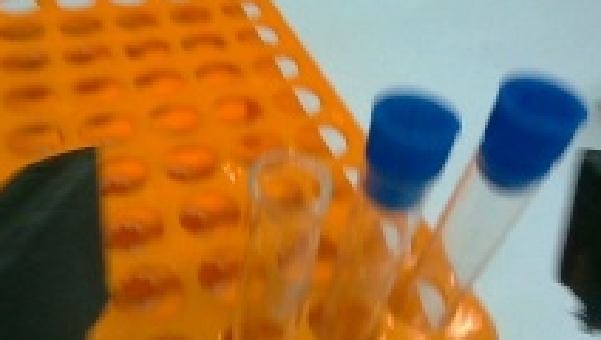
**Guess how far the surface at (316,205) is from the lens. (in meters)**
Estimated at 0.114 m.

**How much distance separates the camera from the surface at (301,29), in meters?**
Depth: 0.353 m.

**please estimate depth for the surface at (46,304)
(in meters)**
Depth: 0.073 m.

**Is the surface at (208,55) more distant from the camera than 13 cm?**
yes

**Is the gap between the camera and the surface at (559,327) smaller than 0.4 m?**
yes

